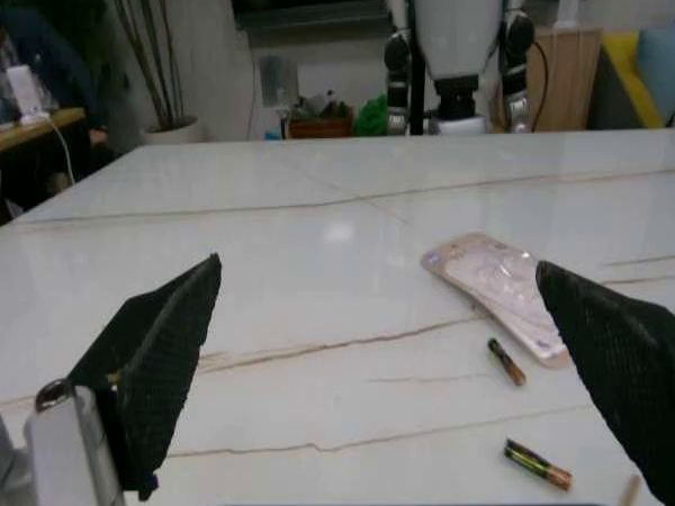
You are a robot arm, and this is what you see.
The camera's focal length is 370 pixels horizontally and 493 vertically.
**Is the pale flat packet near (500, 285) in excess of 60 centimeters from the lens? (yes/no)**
No.

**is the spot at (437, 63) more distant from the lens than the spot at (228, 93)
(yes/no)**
No.

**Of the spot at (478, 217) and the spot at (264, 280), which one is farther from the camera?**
The farther one is the spot at (478, 217).

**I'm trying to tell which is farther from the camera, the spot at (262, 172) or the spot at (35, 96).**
The spot at (35, 96) is deeper.

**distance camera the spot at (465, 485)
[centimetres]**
About 25.1 centimeters from the camera.

